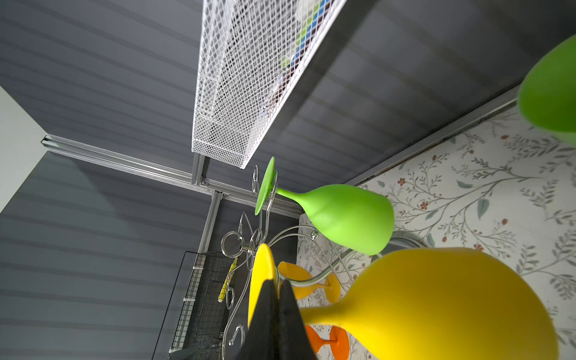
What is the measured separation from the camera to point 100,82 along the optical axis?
0.441 m

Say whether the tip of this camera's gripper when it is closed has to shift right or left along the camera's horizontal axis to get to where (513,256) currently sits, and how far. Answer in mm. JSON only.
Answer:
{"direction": "right", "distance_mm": 324}

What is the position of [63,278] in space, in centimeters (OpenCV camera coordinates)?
(-60.4, 27.4, 56.9)

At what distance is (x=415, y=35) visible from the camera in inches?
11.51

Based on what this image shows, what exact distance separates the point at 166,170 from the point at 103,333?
1.574 feet

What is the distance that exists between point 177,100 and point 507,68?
608 millimetres

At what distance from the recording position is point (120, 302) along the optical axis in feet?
1.968

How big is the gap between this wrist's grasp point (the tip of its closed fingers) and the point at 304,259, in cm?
72.6

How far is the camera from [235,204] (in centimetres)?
85.0

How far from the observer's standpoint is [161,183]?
2.503 ft

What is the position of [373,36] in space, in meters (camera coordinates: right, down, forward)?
(0.143, -0.194, 0.299)

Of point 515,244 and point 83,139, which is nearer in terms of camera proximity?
point 515,244

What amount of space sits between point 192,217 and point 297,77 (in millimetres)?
691

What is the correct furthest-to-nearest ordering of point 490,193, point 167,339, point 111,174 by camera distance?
point 111,174 > point 167,339 > point 490,193

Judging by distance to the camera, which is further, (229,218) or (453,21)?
(229,218)

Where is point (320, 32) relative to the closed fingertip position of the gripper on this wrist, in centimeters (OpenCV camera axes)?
(3.9, -17.0, 8.5)

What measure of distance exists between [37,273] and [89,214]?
174mm

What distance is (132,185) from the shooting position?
2.364 feet

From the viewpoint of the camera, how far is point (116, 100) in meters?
0.482

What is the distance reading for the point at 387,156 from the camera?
54.7 cm

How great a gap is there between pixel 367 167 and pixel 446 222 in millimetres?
264

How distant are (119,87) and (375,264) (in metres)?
0.575

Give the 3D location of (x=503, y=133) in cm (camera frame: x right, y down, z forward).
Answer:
(35.8, -6.2, 31.9)

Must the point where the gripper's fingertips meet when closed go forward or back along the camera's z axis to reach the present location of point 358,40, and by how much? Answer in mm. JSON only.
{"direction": "forward", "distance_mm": 212}

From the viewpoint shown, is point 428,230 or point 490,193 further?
point 428,230

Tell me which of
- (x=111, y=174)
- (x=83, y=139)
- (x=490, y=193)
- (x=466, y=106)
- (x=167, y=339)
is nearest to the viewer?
(x=490, y=193)

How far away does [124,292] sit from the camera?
2.006 feet
